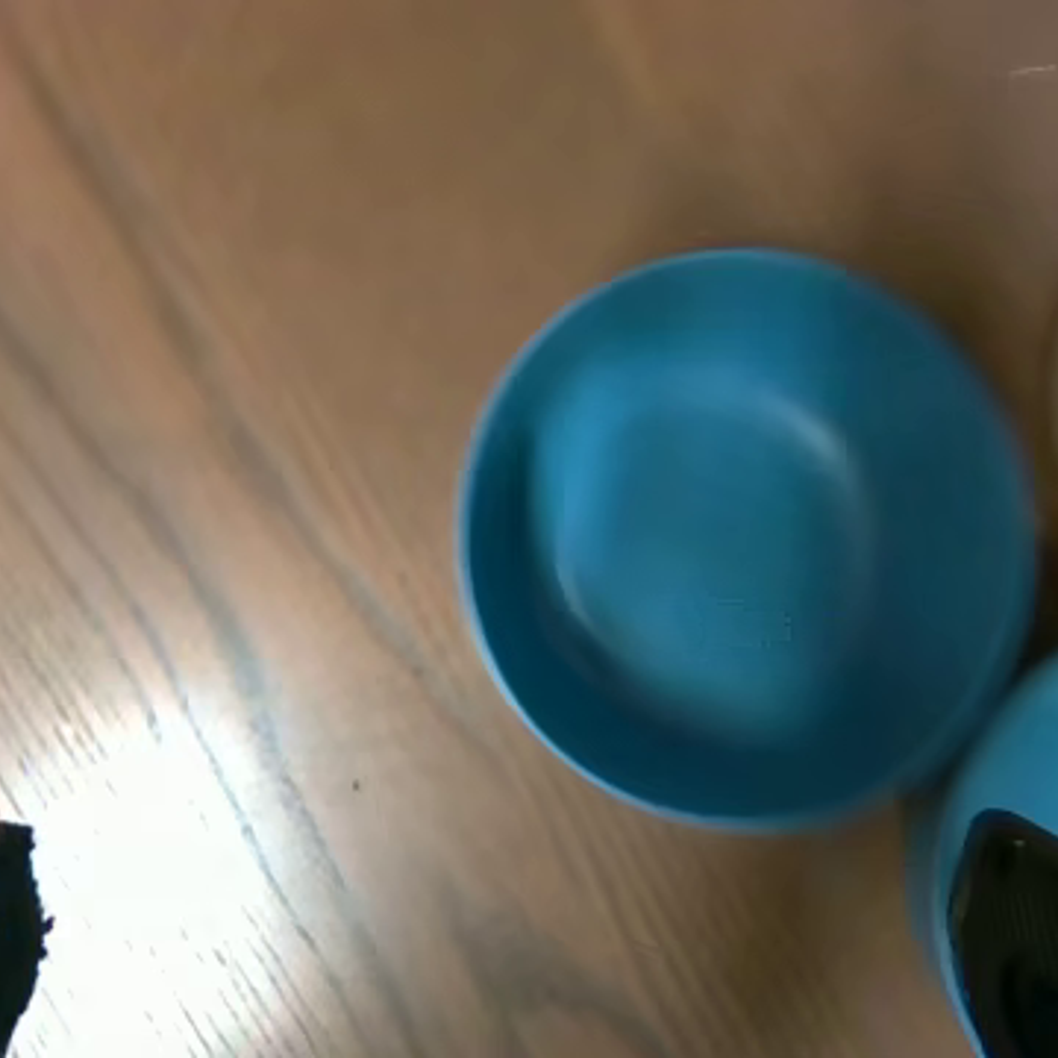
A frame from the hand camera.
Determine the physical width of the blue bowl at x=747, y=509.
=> approx. 0.168 m
